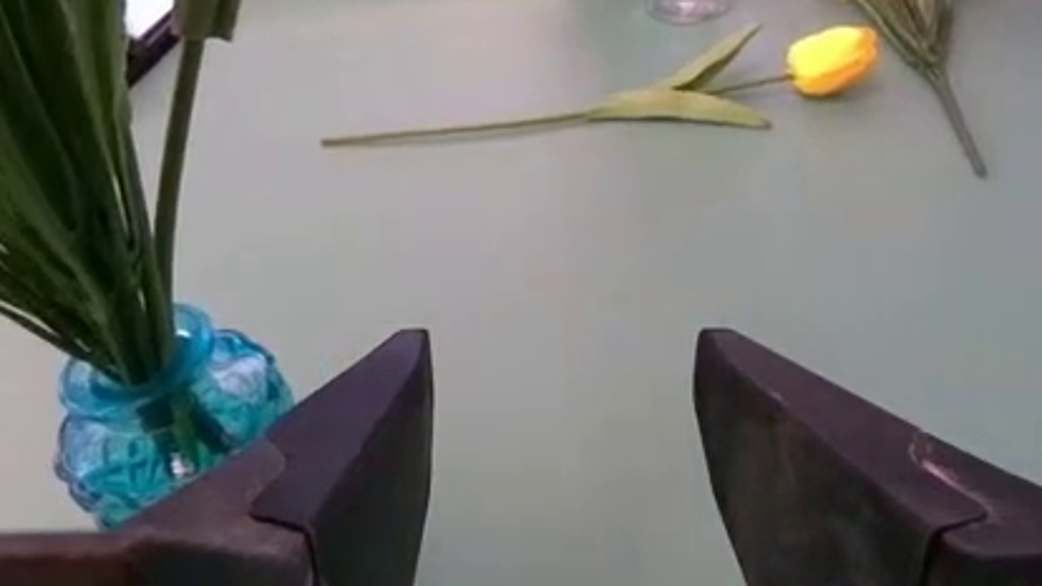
Which has the larger depth value, the green stem seen at x=572, y=116 or the vase seen at x=147, y=433? green stem
Is the yellow tulip seen at x=836, y=54 more than 10 cm wide, edge to edge? Reply YES or NO. NO
Work out how far the yellow tulip seen at x=836, y=54 is from the green stem seen at x=572, y=116. Give it in centimeters. 15.0
